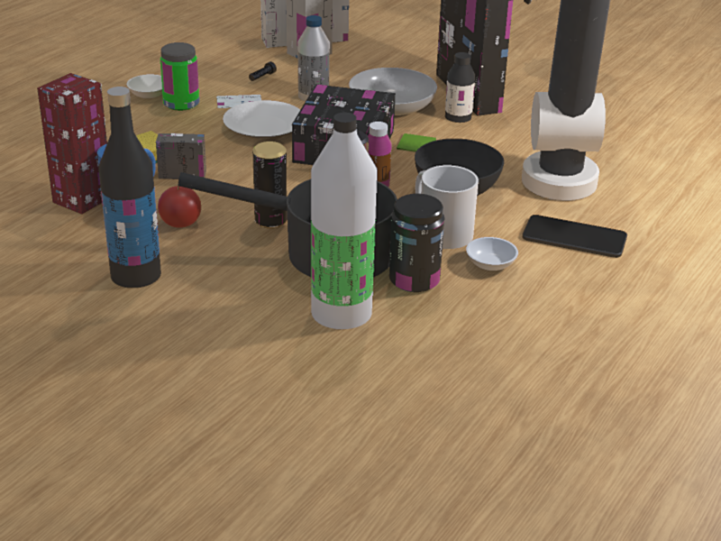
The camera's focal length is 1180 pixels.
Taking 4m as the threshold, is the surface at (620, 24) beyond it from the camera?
no
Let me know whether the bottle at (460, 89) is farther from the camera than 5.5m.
no
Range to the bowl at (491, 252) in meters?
1.86
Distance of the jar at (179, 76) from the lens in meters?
2.23
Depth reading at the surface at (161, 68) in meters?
2.23
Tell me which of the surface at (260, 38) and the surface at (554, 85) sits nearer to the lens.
surface at (554, 85)
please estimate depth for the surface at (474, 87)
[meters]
2.27
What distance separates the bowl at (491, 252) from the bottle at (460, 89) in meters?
0.48
